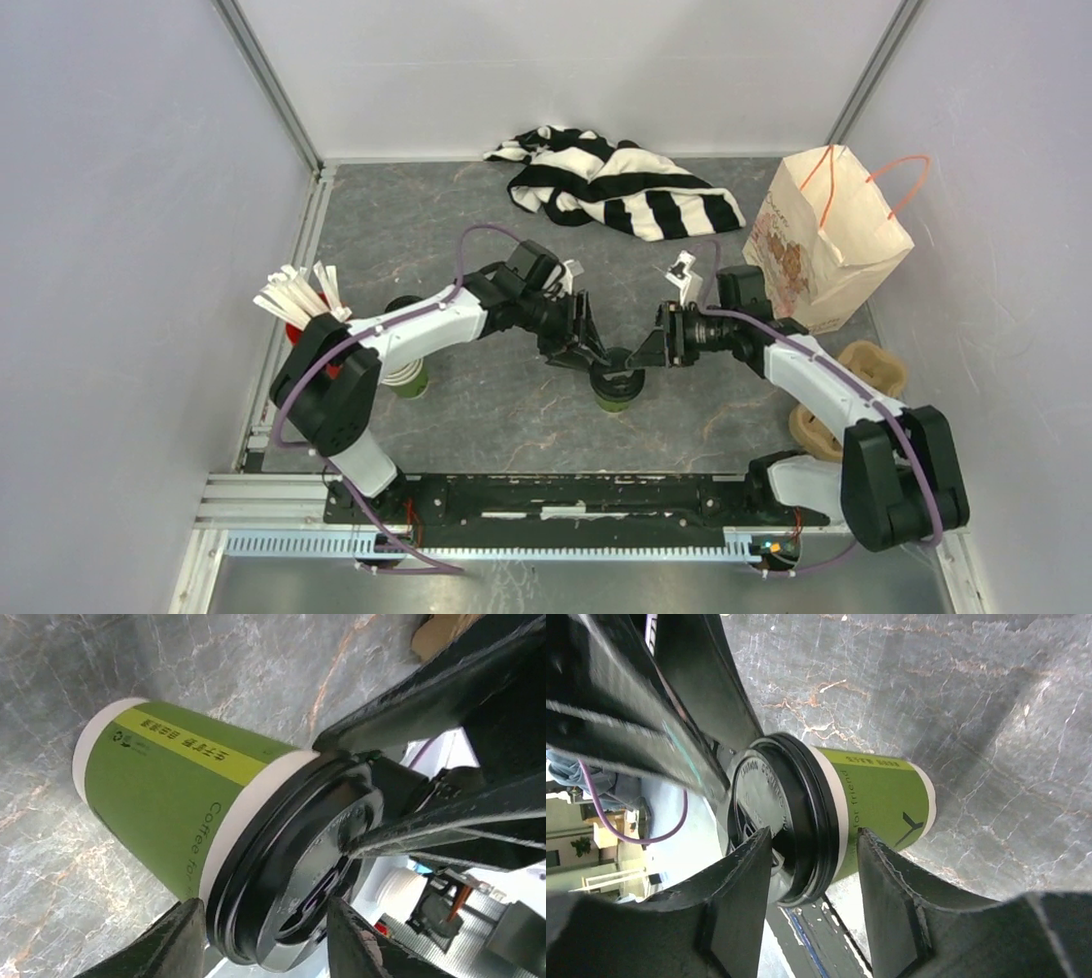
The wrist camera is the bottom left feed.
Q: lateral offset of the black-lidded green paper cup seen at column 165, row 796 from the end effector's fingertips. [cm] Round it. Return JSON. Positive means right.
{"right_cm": -3}
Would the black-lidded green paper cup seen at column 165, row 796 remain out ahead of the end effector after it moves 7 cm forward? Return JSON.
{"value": false}
